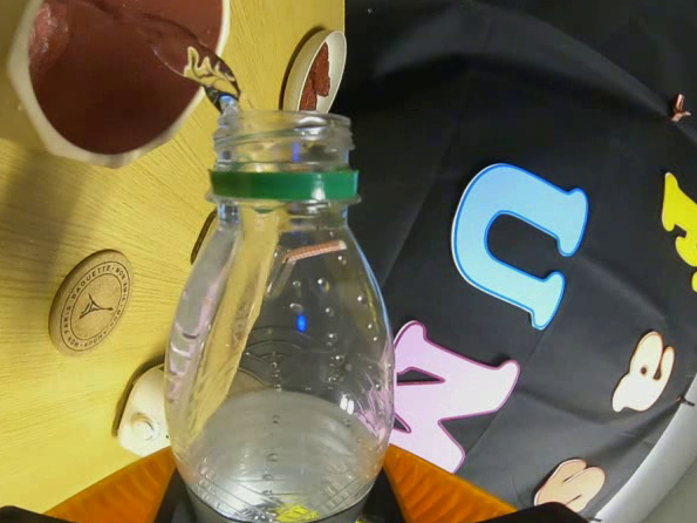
Could you estimate how far point (498, 259) is from the camera (centimeters)?

72.3

Give an estimate of the distance between point (409, 517) and point (417, 406). Answer in centimeters.

66.0

From where the camera is, is point (69, 425) the more distant one compared to point (409, 517)? Write 1 for yes and 0 for no.

1

which is nearer, point (417, 406) or point (132, 394)

point (132, 394)

Based on this photo, what's the distance between point (132, 394) and point (69, 425) (centimeters)?

8.5

Which object lies further away from the lens, point (306, 273) or point (567, 140)?

point (567, 140)

Please determine how far apart point (498, 259) and point (567, 140) are. Answer in centimeters.

40.5

